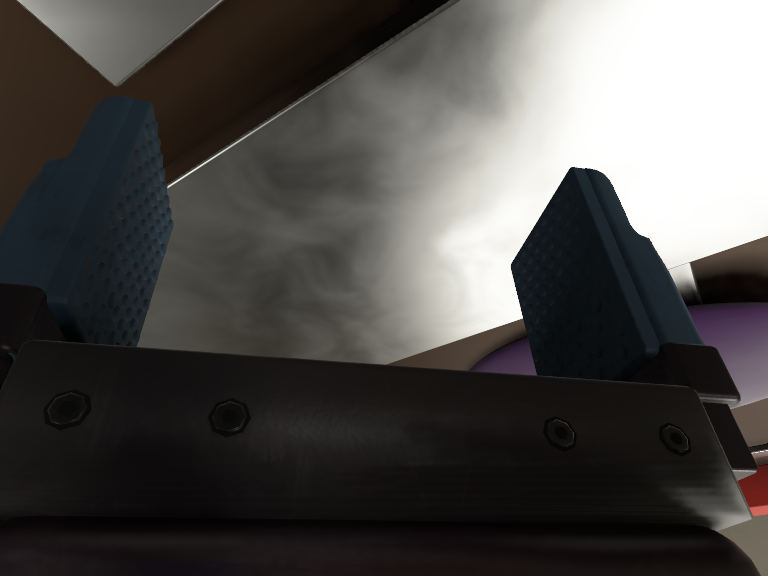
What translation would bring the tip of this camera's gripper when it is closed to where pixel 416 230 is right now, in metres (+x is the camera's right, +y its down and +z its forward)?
(0.024, -0.010, 0.163)

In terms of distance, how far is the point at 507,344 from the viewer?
42.7 centimetres

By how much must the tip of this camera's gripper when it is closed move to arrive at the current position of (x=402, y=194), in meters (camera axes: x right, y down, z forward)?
(0.015, -0.027, 0.142)

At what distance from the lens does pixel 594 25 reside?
20.3 centimetres

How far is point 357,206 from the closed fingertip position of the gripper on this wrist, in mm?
150

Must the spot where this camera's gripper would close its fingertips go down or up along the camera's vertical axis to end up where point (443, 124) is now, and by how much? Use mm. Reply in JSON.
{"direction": "up", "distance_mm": 53}

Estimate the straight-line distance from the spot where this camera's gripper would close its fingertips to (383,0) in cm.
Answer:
13.1

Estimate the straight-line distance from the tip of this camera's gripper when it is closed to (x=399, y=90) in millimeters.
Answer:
115

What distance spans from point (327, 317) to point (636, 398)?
293 mm

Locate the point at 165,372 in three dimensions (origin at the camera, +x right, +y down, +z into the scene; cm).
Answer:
(-2.7, 1.0, 6.3)

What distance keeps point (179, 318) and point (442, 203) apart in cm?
20.3

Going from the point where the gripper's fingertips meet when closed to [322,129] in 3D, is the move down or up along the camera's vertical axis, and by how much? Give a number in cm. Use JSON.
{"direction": "up", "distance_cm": 5.1}

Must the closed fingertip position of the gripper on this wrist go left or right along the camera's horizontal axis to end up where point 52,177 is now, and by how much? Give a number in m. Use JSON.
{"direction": "left", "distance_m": 0.051}

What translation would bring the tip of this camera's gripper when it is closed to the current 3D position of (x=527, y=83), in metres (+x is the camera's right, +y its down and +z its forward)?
(0.068, -0.066, 0.093)

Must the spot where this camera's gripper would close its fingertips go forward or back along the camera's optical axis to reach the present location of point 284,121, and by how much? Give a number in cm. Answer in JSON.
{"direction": "forward", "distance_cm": 10.6}

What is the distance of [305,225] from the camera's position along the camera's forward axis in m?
0.288

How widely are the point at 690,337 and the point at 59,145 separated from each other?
0.299m

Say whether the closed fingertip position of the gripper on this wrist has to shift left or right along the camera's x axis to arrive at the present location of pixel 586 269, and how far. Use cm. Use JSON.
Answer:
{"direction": "right", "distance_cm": 4.9}

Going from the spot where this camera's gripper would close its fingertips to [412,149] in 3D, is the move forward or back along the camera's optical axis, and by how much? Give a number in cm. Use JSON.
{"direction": "forward", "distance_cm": 11.9}

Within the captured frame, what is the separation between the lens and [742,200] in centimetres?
27.8
